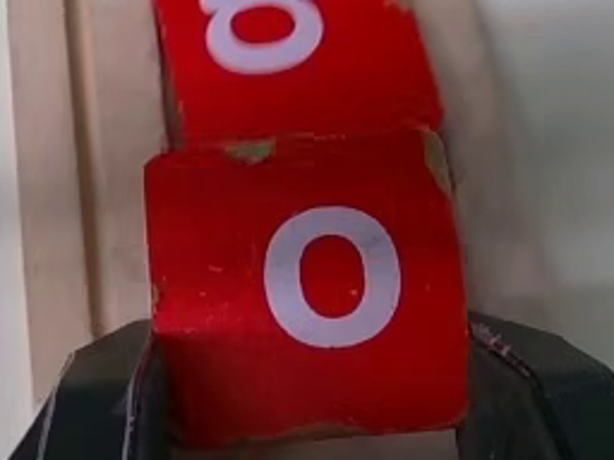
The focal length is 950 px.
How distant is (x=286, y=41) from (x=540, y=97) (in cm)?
3.8

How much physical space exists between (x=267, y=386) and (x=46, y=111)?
0.057m

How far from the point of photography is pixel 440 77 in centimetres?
13.6

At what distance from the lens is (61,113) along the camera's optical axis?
0.414 feet

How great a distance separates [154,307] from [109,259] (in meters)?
0.030

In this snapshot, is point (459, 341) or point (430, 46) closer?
point (459, 341)

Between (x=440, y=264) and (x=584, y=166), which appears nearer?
(x=440, y=264)

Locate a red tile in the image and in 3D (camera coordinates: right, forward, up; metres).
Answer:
(305,288), at (0.000, 0.092, -0.006)

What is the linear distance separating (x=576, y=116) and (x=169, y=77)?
57mm

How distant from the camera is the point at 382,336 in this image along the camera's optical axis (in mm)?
91

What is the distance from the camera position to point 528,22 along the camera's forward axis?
5.57 inches

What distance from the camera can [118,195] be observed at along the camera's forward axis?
12.3 cm

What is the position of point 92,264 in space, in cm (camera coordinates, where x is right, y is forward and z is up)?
(-2.8, 12.0, -0.4)

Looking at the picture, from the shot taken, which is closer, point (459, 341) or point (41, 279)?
point (459, 341)

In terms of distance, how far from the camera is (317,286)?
92mm

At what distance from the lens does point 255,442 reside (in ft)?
0.300

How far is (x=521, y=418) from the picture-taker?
79 millimetres

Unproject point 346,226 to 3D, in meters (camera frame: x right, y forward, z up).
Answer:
(0.004, 0.094, 0.000)
